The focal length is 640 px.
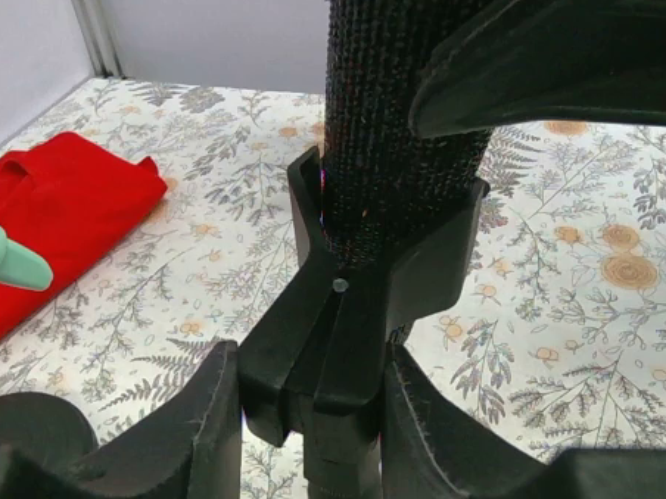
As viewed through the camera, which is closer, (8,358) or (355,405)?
(355,405)

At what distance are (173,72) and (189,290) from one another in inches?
18.81

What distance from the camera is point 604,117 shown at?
0.12 m

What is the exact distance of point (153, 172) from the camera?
578 millimetres

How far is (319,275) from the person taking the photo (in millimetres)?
144

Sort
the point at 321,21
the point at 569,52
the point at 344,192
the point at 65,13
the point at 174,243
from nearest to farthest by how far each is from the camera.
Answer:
the point at 569,52
the point at 344,192
the point at 174,243
the point at 321,21
the point at 65,13

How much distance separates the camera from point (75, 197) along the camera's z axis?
54.0 cm

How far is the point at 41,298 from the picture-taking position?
0.48m

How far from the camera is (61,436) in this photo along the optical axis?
375 mm

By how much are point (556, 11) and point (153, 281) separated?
1.449 feet

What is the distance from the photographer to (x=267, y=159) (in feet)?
2.05

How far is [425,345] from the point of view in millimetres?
423

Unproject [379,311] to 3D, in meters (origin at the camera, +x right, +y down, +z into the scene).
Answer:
(0.010, 0.013, 0.135)

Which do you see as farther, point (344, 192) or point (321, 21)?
point (321, 21)

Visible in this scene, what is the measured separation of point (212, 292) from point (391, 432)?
40.6cm

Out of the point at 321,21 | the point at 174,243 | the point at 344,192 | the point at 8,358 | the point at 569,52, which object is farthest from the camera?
the point at 321,21

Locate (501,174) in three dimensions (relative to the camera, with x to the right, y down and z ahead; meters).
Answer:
(0.151, -0.067, 0.571)

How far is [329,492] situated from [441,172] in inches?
2.94

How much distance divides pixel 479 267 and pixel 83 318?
11.85 inches

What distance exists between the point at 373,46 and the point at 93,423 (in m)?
0.36

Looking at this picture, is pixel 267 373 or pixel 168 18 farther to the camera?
pixel 168 18

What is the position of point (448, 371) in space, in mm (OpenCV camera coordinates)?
(74, 79, 406)

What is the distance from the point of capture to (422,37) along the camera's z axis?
0.354 ft
